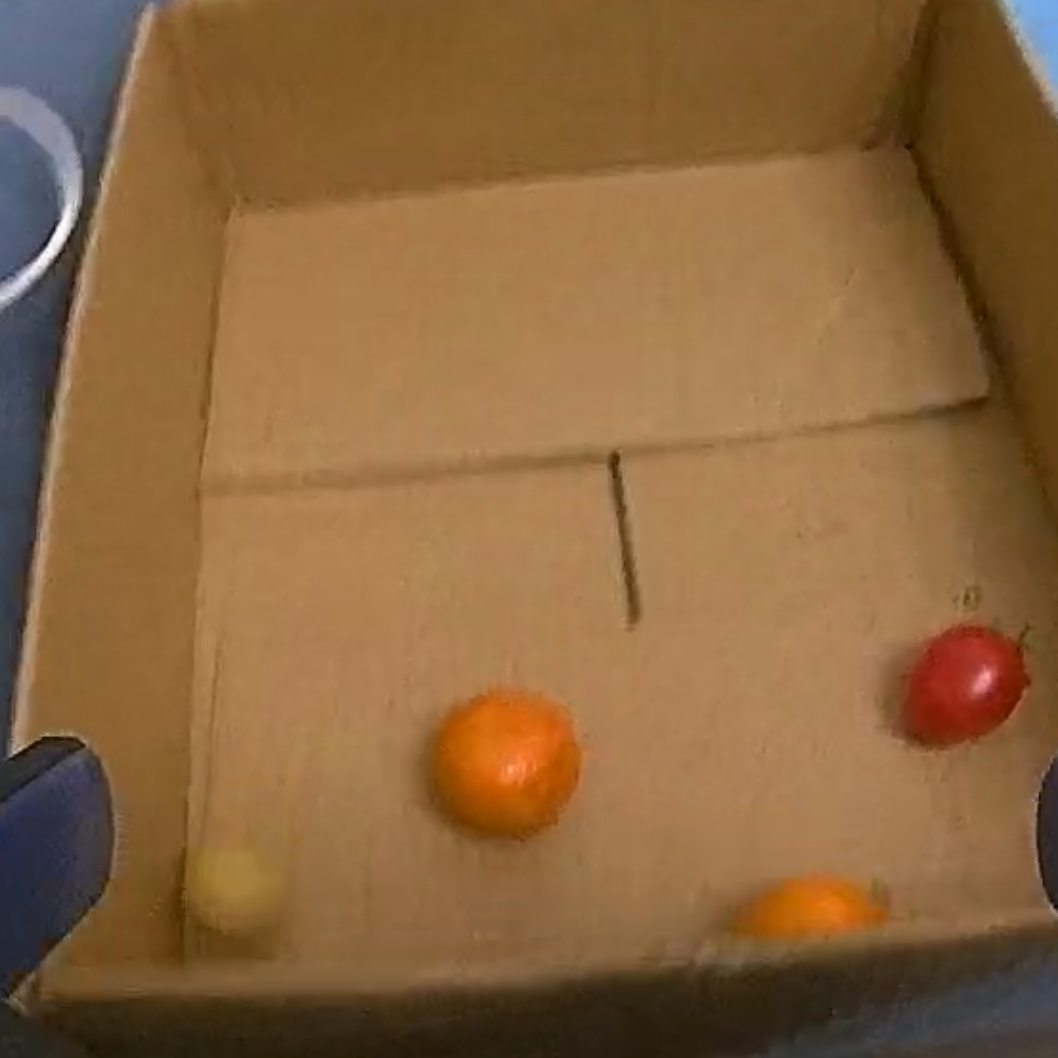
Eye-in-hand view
- Which way should the red tomato at (967, 674) slide to get farther from the centre of the photo, right or left?
= right
- If the picture were flipped upside down, would the small yellow-green fruit at (234, 890) be below the red tomato at (967, 674)?
= no
- Suppose the small yellow-green fruit at (234, 890) gets towed away from the red tomato at (967, 674). Which side of the small yellow-green fruit at (234, 890) is at the front, right or left?
= left
- If the tangerine at (509, 743) and the small yellow-green fruit at (234, 890) are sorted by x with reverse=False, which ends up last, the tangerine at (509, 743) or the small yellow-green fruit at (234, 890)?
= the tangerine
